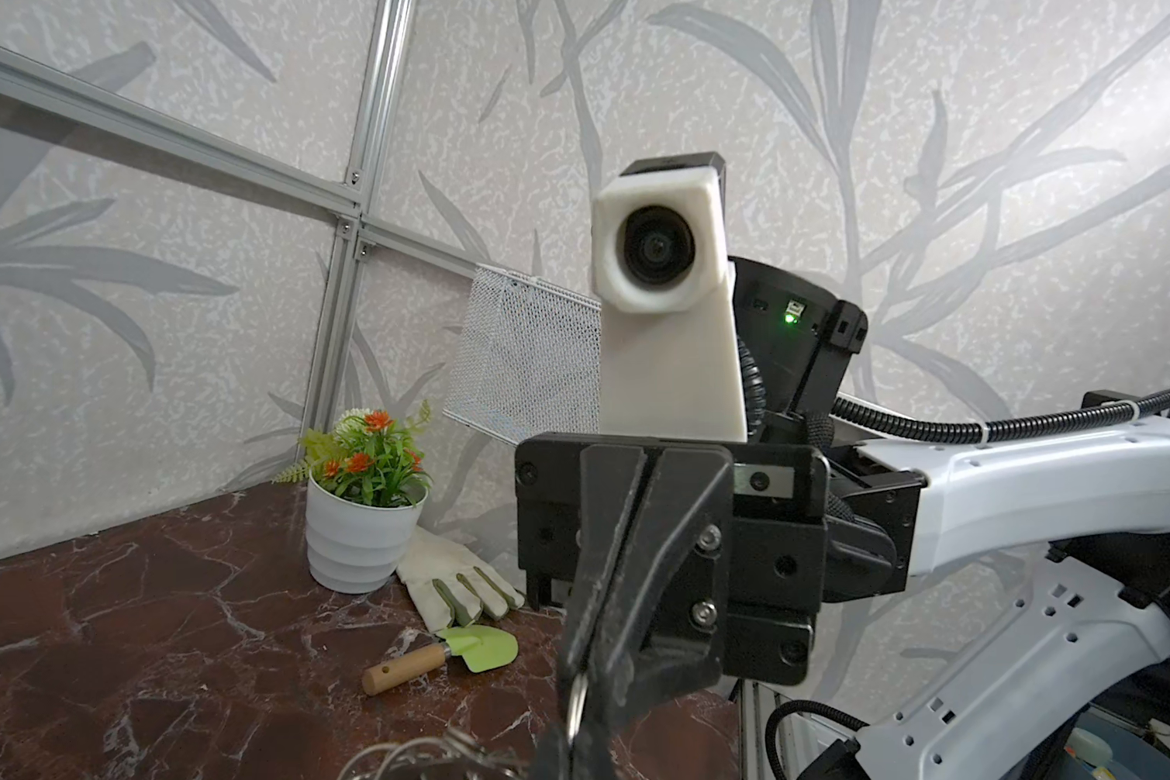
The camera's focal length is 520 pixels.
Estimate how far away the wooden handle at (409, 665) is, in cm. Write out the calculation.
Actual size: about 8.3 cm
Edges: (363, 685), (446, 650)
Apparent size = sqrt((446 - 363)^2 + (685 - 650)^2) = 90 px
Depth = focal length * actual size / apparent size = 520 * 8.3 / 90 = 48.0 cm
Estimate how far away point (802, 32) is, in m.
0.578
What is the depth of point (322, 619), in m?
0.549
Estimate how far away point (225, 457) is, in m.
0.720
